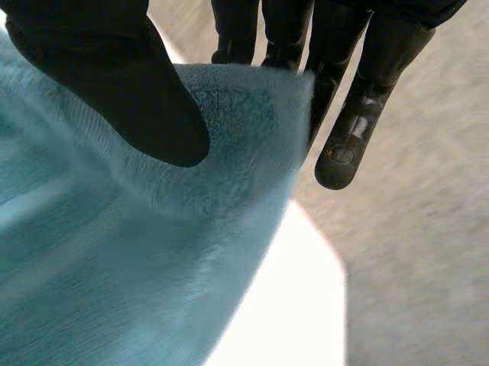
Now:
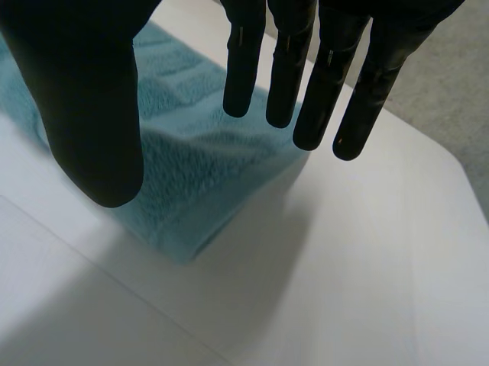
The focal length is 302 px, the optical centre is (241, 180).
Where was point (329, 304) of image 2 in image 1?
out of view
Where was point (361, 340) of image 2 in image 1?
out of view
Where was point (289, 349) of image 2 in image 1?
out of view
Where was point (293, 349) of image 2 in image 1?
out of view
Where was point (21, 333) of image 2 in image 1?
out of view
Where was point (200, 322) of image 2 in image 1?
out of view
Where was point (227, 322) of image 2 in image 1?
out of view
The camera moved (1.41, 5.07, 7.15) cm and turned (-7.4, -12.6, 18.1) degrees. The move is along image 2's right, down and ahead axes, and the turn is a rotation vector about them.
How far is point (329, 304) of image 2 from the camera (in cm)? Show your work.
Same point in image 1: out of view, so can't triangulate
Depth ≈ 17.3 cm
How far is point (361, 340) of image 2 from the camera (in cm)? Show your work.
Same point in image 1: out of view, so can't triangulate
Depth ≈ 16.5 cm
